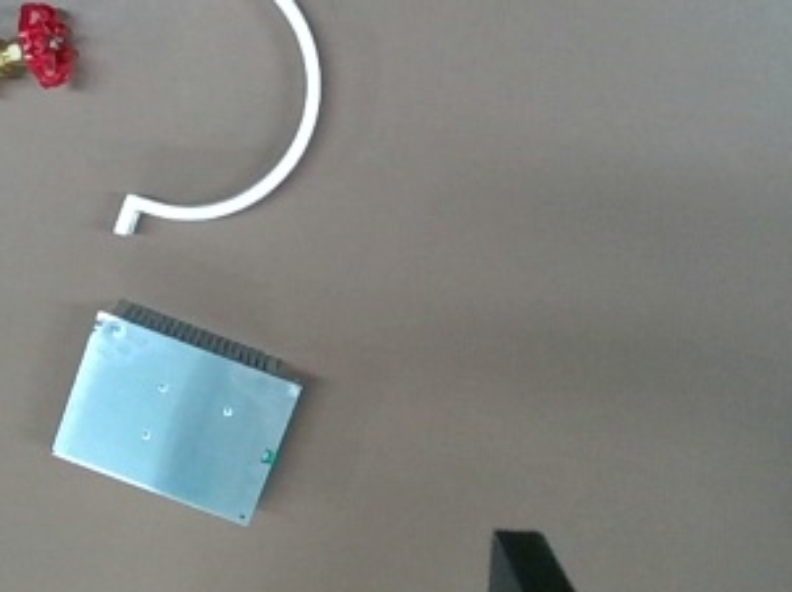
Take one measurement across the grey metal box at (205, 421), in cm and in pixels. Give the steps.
True size: about 13.2 cm
Edges: (77, 373), (279, 449)
Size in the image = sqrt((279 - 77)^2 + (449 - 373)^2) = 216 px
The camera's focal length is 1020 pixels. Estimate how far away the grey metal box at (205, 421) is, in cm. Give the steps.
Depth = focal length * true size / size in the image = 1020 * 13.2 / 216 = 62.3 cm
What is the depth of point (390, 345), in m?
0.644
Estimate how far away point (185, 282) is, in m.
0.647
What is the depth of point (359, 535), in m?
0.665
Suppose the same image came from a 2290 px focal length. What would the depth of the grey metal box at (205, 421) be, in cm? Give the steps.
Depth = focal length * true size / size in the image = 2290 * 13.2 / 216 = 139.9 cm
